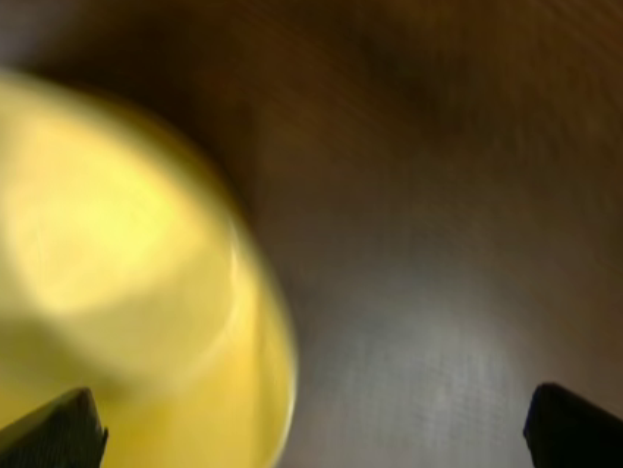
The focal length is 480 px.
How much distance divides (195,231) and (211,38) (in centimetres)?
5.3

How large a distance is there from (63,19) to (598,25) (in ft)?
0.436

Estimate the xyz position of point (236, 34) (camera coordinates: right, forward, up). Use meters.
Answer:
(-0.019, 0.119, 0.050)

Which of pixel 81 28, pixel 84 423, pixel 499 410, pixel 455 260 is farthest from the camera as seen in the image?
pixel 499 410

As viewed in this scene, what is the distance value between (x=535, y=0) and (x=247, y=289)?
0.111 metres

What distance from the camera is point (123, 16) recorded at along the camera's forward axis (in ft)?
0.387

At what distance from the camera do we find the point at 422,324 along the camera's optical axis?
0.154m

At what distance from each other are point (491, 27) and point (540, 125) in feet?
0.097

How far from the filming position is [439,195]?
0.447 ft

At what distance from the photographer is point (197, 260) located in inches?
5.76

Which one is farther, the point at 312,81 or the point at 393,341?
the point at 393,341

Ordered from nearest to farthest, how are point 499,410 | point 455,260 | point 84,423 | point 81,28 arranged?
point 84,423, point 81,28, point 455,260, point 499,410

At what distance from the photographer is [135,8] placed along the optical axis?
4.61 inches

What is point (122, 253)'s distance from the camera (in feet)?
0.484

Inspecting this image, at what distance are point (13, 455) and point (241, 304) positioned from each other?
0.284 ft

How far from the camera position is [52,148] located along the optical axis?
0.440ft

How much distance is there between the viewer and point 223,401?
168 mm

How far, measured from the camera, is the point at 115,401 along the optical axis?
17.2 centimetres

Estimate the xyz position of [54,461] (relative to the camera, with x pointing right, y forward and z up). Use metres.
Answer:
(-0.043, 0.079, -0.038)

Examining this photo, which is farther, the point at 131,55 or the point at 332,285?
the point at 332,285

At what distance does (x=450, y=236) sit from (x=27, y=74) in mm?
123

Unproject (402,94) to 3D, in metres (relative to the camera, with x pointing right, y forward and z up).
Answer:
(0.024, 0.125, 0.036)

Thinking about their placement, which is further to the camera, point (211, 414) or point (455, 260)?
point (211, 414)
